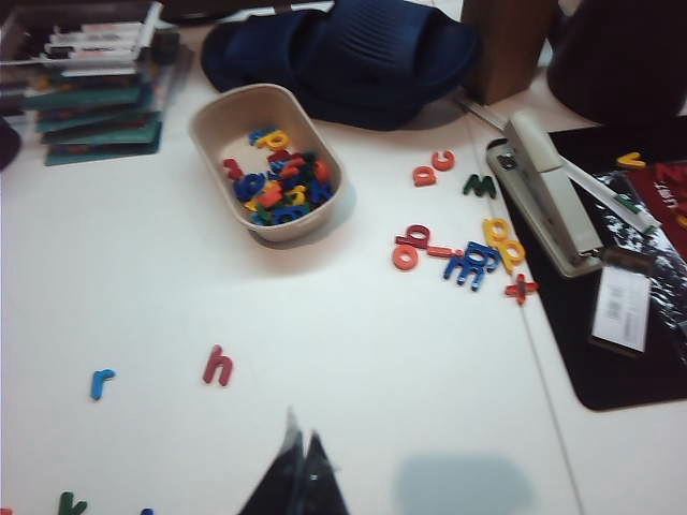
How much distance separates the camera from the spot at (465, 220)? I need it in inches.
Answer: It's about 18.7in away.
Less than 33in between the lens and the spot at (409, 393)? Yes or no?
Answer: Yes.
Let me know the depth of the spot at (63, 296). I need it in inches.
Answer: That's 18.0in.
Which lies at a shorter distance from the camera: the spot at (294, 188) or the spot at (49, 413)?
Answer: The spot at (49, 413) is the nearer one.
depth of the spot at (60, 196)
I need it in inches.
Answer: I'd say 20.5in.
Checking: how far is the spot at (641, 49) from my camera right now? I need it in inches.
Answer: Maybe 18.2in.
